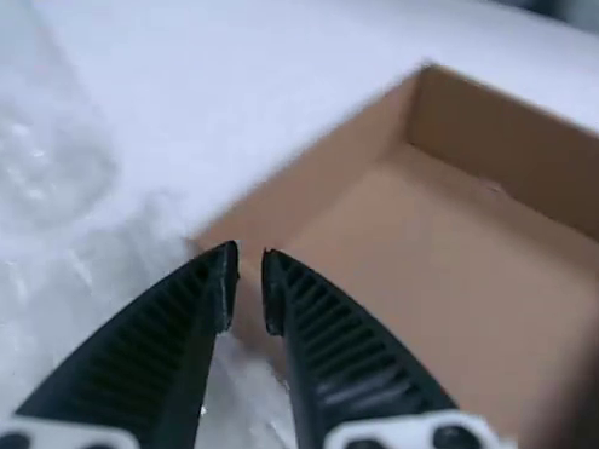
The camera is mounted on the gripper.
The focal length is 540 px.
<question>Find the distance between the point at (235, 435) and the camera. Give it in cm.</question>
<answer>About 20.6 cm.</answer>
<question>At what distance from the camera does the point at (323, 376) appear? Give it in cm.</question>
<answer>About 9.3 cm.</answer>
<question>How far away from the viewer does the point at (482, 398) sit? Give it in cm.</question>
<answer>About 21.7 cm.</answer>
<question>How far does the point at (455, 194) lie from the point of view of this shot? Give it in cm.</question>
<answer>About 29.2 cm.</answer>
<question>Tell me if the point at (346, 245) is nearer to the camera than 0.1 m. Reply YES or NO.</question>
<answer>NO.</answer>
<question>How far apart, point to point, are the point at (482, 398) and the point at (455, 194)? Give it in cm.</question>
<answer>About 11.2 cm.</answer>
